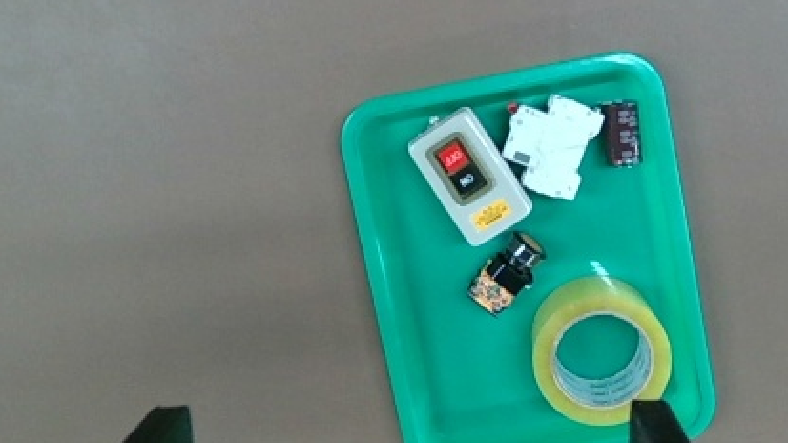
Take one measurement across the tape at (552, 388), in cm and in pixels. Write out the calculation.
Physical span ~ 10.7 cm
Opposite edges: (542, 390), (651, 313)
Span in pixels = sqrt((651 - 542)**2 + (390 - 313)**2) = 133 px
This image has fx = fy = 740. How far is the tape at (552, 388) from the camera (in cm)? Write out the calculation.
Depth = focal length * physical span / span in pixels = 740 * 10.7 / 133 = 59.5 cm
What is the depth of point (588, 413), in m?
0.597
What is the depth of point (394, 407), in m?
0.650
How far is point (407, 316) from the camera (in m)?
0.630
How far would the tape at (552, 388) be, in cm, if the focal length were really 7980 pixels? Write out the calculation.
Depth = focal length * physical span / span in pixels = 7980 * 10.7 / 133 = 642.0 cm
